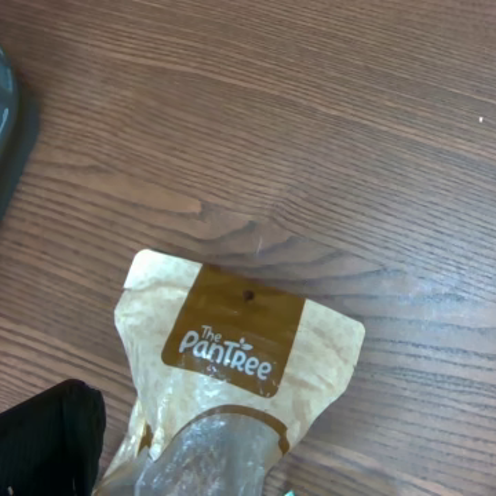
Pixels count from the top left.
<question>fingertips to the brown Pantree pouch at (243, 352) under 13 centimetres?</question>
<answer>no</answer>
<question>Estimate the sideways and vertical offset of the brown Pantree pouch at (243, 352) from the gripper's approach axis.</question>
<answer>left 3.7 centimetres, down 9.1 centimetres</answer>
